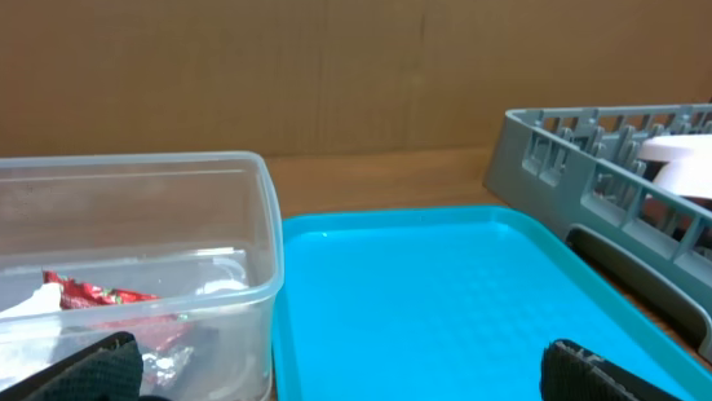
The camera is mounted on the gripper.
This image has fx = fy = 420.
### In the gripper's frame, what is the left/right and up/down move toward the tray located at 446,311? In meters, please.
right 0.087 meters / down 0.162 meters

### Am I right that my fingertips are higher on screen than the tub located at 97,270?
no

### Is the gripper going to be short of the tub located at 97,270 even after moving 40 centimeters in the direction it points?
no

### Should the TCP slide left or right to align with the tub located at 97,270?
left

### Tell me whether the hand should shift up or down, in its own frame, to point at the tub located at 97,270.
down

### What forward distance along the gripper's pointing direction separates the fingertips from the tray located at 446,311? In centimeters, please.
20.9 centimeters

